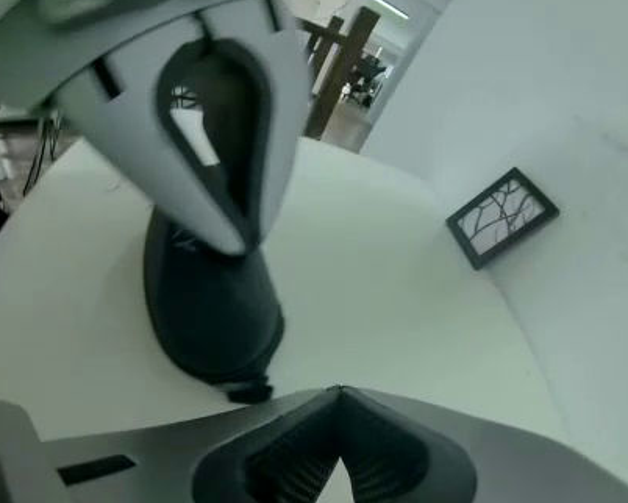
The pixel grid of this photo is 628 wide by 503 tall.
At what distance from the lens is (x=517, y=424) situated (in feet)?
0.50

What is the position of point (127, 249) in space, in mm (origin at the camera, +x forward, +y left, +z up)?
(176, 157, 4)

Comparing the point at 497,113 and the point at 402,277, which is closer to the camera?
the point at 402,277

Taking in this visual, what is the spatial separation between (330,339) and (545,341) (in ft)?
0.97

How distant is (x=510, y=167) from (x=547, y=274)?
0.623 ft

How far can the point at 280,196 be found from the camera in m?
0.13

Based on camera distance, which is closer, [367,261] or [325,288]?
[325,288]

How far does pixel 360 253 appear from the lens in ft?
0.85

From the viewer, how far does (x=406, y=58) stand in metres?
3.58

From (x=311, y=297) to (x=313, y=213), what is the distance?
0.393ft

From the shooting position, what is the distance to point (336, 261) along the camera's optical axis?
0.24 meters

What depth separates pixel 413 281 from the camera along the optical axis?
0.25 m

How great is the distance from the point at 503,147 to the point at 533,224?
6.40 inches

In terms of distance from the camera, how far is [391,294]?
23.1cm

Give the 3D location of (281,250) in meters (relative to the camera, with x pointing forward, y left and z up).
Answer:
(0.230, 0.031, 0.001)

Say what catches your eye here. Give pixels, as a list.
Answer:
- glasses case [213,310]

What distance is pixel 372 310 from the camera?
0.21 meters

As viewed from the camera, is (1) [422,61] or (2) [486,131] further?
(1) [422,61]
